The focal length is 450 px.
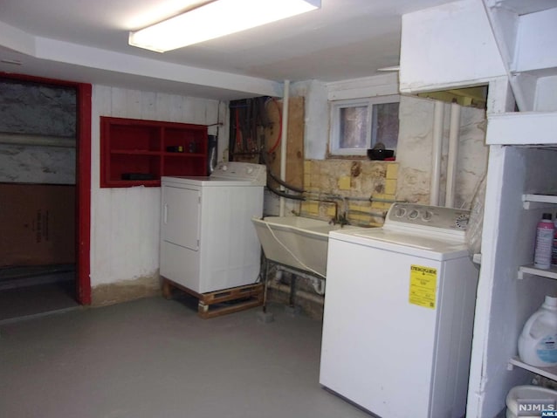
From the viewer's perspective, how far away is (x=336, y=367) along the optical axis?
9.08ft

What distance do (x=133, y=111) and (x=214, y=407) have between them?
290cm

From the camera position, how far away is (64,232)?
17.1ft

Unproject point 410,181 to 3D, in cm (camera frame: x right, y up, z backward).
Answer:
(102, 21, -344)

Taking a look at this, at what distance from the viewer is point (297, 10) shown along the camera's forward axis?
201 centimetres

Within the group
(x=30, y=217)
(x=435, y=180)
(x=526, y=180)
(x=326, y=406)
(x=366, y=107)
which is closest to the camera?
(x=526, y=180)

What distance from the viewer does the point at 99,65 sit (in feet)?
10.9

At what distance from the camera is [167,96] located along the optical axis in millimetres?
4538

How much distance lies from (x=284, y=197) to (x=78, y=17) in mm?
2409

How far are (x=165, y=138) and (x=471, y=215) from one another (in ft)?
10.8

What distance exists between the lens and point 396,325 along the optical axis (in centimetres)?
244

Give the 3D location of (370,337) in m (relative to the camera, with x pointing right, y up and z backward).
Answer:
(0.53, -0.74, -2.57)

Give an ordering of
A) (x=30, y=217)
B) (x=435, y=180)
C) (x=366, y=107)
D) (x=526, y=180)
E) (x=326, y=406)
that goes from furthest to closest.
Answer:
(x=30, y=217) > (x=366, y=107) > (x=435, y=180) > (x=326, y=406) > (x=526, y=180)

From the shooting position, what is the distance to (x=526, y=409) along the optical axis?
6.62 ft

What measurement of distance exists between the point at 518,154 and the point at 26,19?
2761 mm

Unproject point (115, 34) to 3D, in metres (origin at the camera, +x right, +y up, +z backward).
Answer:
(-1.05, 1.12, -2.88)

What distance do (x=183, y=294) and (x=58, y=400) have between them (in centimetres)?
209

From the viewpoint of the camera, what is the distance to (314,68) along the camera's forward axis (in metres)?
3.62

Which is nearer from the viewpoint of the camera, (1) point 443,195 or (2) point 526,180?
(2) point 526,180

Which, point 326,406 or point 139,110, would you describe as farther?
point 139,110

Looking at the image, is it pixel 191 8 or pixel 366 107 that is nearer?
pixel 191 8

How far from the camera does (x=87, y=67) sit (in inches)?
131

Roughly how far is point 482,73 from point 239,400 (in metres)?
2.22
